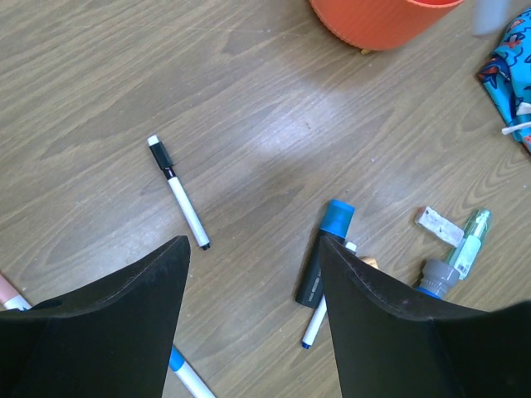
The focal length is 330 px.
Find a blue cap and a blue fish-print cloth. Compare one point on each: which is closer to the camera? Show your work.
Blue cap: pixel (338, 215), depth ~ 31.4 cm
Blue fish-print cloth: pixel (504, 76), depth ~ 36.7 cm
Comparison: 31.4 < 36.7
Closer to the camera: blue cap
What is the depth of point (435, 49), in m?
0.368
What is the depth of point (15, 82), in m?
0.276
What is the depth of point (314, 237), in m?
0.324
